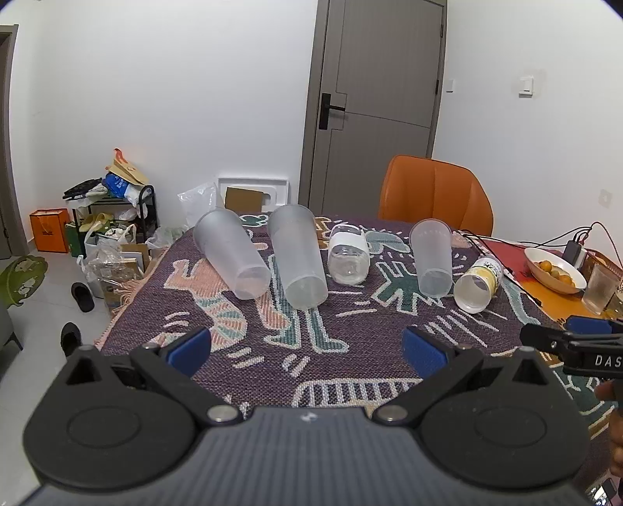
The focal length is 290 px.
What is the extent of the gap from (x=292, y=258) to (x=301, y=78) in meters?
1.562

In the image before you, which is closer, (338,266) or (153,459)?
(153,459)

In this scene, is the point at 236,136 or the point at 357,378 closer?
the point at 357,378

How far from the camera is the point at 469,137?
133.3 centimetres

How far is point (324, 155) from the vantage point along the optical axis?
1.742 meters

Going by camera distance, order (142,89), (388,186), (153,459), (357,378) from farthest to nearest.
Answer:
(142,89)
(388,186)
(357,378)
(153,459)

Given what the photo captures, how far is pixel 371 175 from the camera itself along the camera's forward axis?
5.987 feet

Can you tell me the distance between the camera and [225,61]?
1.398m

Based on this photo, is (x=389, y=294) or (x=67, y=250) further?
(x=67, y=250)

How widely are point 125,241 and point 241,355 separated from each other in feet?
4.834

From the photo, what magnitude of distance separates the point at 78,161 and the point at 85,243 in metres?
0.737

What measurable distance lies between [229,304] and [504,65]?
1557 mm

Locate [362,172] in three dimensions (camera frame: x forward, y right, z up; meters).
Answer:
(1.809, 0.354, 0.570)

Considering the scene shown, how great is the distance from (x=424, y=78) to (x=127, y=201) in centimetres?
207.7

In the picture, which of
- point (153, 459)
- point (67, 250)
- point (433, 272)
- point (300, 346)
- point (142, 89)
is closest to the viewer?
point (153, 459)

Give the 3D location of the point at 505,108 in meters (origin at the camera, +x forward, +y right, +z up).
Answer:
(0.999, 0.938, 0.725)

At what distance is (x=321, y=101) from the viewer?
1.574m

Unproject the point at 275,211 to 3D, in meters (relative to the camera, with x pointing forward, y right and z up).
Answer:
(0.480, -0.055, 0.081)

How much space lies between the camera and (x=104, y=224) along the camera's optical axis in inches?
59.89

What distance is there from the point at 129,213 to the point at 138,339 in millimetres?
1644

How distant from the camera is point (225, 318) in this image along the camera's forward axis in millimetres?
340

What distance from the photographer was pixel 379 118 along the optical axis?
1647mm

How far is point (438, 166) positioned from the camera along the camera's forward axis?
3.152 feet
